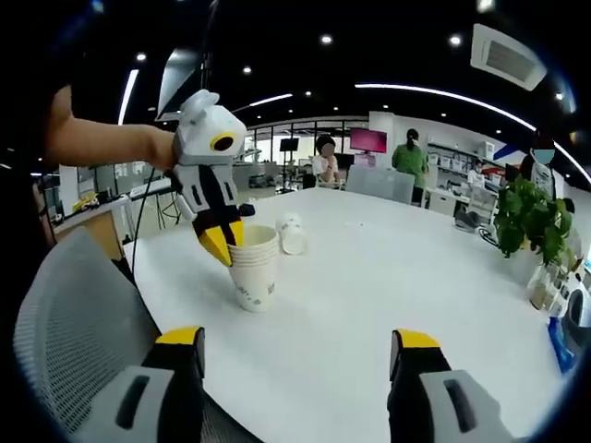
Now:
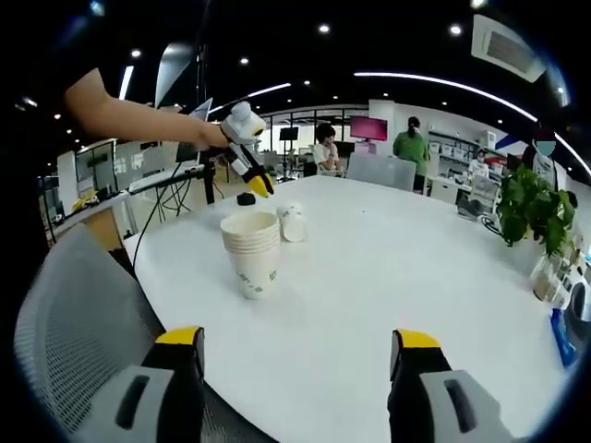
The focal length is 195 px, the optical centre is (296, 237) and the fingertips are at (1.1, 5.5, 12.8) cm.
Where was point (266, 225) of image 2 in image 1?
[265, 237]
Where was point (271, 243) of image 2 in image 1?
[270, 257]
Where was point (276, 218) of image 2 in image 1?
[275, 230]
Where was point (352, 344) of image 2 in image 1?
[350, 353]
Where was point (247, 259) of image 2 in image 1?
[246, 272]
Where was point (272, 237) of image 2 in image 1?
[271, 251]
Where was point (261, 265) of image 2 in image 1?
[260, 278]
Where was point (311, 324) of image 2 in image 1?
[309, 335]
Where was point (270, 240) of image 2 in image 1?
[268, 254]
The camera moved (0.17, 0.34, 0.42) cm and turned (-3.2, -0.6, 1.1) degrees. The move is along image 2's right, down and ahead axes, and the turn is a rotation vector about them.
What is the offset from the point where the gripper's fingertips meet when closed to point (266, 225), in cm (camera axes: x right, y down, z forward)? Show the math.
Match in image 1: (265, 237)
Lens distortion: small
Corrected for the turn = (265, 237) rotated by (3.2, 0.6, -1.1) degrees = (267, 227)
Parallax in y = 227 - 225 = 2 px, too small to triangulate
Estimated depth: about 25.9 cm
Right of the camera: about -4.1 cm
Down from the camera: about -1.7 cm
Offset = (right, down, depth) - fingertips = (-4.1, -1.7, 25.9) - (1.1, 5.5, 12.8) = (-5.2, -7.2, 13.1) cm
Between the fingers? no
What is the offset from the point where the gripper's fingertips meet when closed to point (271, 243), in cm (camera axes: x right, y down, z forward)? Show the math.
Match in image 1: (270, 257)
Lens distortion: small
Corrected for the turn = (270, 257) rotated by (3.2, 0.6, -1.1) degrees = (272, 246)
Parallax in y = 246 - 243 = 3 px, too small to triangulate
Estimated depth: about 22.6 cm
Right of the camera = (x - centre x) * depth / focal length = (271 - 296) * 22.6 / 195 = -2.9 cm
Down from the camera = (y - centre y) * depth / focal length = (243 - 237) * 22.6 / 195 = 0.7 cm
Offset = (right, down, depth) - fingertips = (-2.9, 0.7, 22.6) - (1.1, 5.5, 12.8) = (-4.0, -4.8, 9.8) cm
Between the fingers? no
